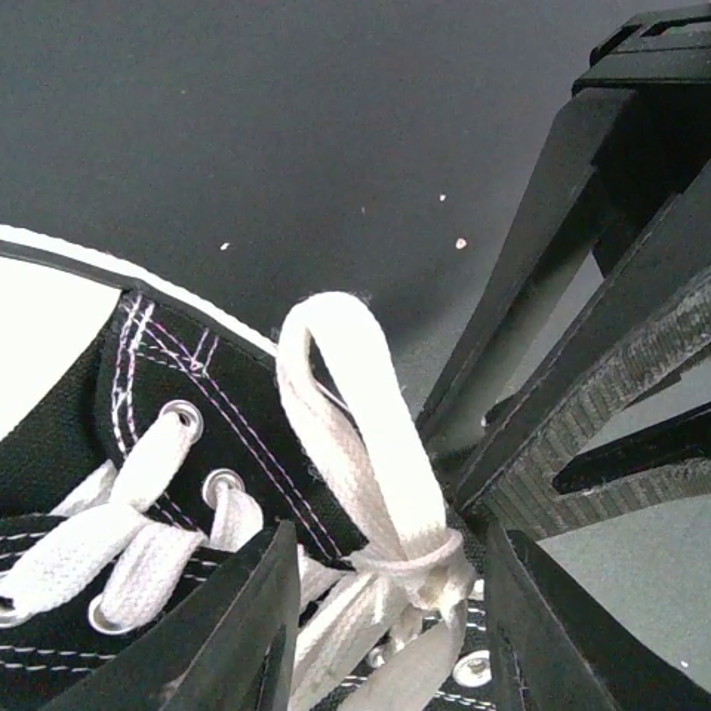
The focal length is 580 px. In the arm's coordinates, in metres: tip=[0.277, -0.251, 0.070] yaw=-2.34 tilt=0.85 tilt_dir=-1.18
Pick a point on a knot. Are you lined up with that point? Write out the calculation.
Knot: at (424, 571)
Spot straight below the gripper: (391, 560)
Offset right in the picture ≈ 0.002 m
Offset up in the picture ≈ -0.001 m
Picture right, in the arm's axes = (cos(yaw), sin(yaw)) = (cos(-2.34), sin(-2.34)) = (-0.696, -0.718)
Picture up, in the arm's axes = (-sin(yaw), cos(yaw)) = (0.718, -0.696)
Move = offset right × picture right + offset up × picture up = 0.002 × (-0.696, -0.718) + (-0.001) × (0.718, -0.696) = (-0.002, -0.001) m
Target = tip + move = (0.277, -0.251) + (-0.002, -0.001) = (0.275, -0.252) m
Distance to move = √((-0.002)² + (-0.001)²) = 0.002 m
Lined up (within 0.02 m)? 0.002 < 0.02, so yes
